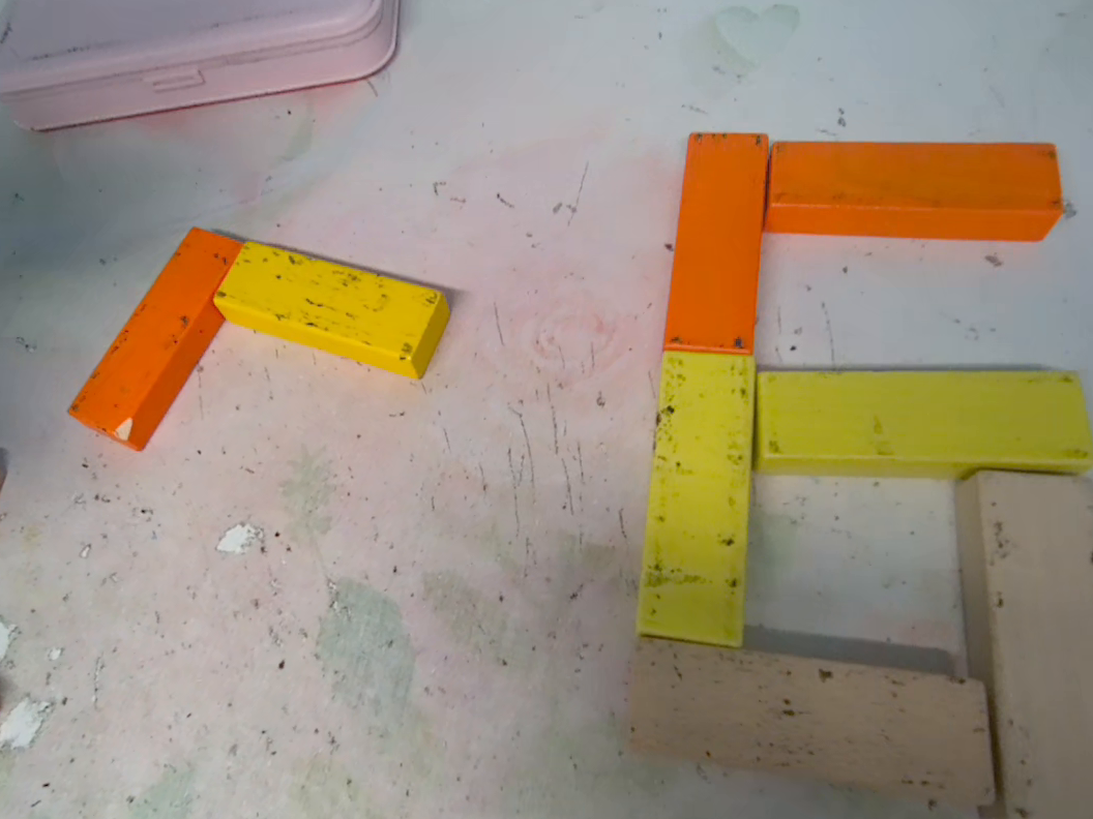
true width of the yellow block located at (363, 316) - 0.032 m
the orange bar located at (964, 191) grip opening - 0.031 m
